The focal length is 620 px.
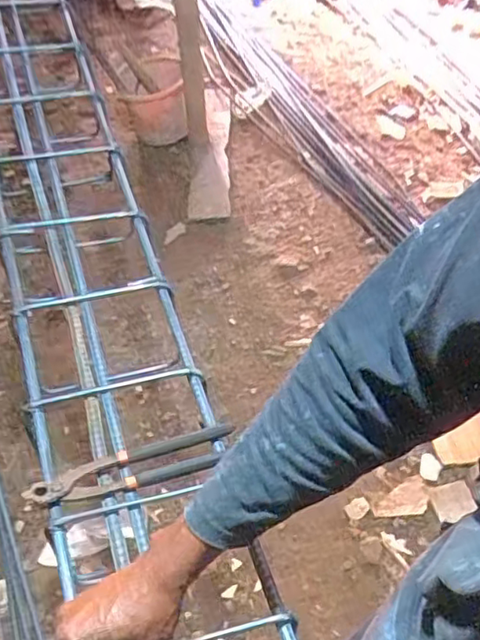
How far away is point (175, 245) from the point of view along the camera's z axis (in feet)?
6.212

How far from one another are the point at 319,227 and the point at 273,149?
0.409m

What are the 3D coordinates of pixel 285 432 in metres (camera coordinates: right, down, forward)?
(0.034, 0.084, 0.450)

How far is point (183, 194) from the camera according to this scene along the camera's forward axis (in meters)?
2.115

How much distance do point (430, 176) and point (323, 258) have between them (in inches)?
21.59

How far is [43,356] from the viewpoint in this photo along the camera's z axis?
5.416ft

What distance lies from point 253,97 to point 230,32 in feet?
1.001

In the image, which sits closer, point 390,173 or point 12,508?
point 12,508

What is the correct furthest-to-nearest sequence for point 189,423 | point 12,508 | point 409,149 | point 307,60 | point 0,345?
point 307,60, point 409,149, point 0,345, point 189,423, point 12,508

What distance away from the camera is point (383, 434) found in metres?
0.444

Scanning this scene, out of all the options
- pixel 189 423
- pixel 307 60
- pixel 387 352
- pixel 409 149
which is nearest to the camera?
pixel 387 352

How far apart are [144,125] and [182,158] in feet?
0.520

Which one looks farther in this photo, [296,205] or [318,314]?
[296,205]

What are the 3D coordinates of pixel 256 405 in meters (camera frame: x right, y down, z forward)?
(0.044, 0.222, 1.565)

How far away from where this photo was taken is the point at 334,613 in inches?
47.75

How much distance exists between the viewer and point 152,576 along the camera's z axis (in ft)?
1.528

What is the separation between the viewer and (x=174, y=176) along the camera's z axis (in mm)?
2099

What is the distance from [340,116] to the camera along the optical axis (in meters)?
2.313

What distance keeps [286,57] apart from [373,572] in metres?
1.993

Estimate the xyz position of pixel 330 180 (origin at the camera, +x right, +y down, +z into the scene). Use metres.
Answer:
(0.289, -0.421, 2.061)

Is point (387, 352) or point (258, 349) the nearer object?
point (387, 352)

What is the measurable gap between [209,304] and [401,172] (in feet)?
2.744

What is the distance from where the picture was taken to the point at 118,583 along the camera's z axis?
478 millimetres
